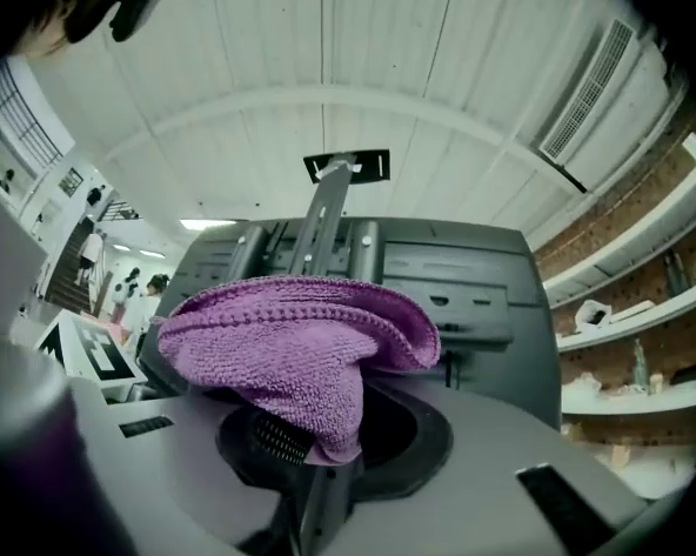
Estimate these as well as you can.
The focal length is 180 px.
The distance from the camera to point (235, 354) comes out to 2 inches.
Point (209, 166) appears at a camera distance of 61 inches.
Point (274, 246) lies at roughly 17 inches from the camera.
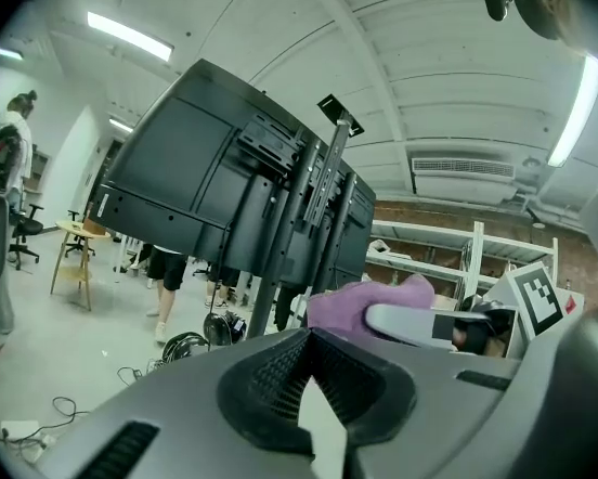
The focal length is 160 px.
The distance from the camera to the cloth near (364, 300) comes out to 6 inches.
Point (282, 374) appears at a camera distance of 3 inches.
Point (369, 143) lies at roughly 78 inches from the camera.
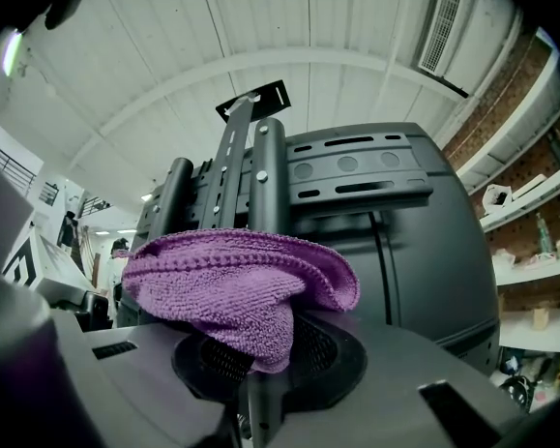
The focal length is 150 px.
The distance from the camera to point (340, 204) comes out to 7 inches.
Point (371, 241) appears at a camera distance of 9 inches.
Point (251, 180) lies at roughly 7 inches from the camera.
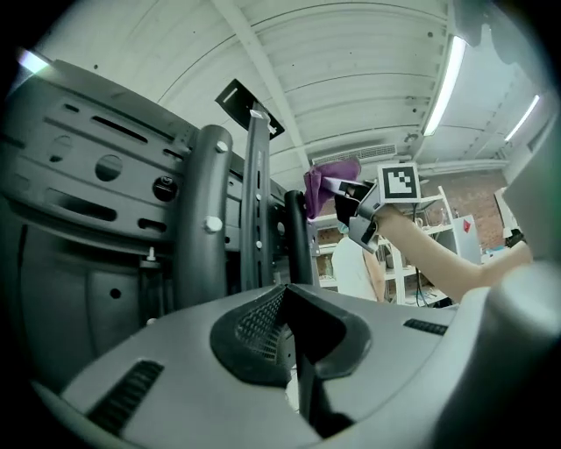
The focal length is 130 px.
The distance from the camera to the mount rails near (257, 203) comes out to 10 inches.
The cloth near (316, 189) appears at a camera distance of 10 inches.
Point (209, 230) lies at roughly 4 inches from the camera.
